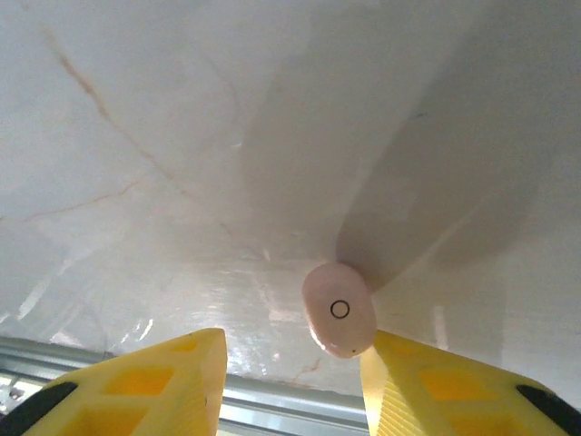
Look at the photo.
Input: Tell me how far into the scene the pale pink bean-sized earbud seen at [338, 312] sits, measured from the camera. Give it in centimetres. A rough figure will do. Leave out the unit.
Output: 8
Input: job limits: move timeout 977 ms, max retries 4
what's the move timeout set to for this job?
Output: 977 ms
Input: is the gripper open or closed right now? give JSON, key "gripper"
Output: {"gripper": "open"}
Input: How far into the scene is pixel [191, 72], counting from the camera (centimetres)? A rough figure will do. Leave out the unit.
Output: 6
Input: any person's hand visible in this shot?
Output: No, there's no hand in view.
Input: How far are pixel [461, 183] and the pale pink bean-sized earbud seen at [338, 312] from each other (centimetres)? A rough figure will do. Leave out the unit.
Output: 4
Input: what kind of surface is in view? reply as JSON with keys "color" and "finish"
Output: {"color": "whitish grey with brownish veins", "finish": "glossy, marble-look"}
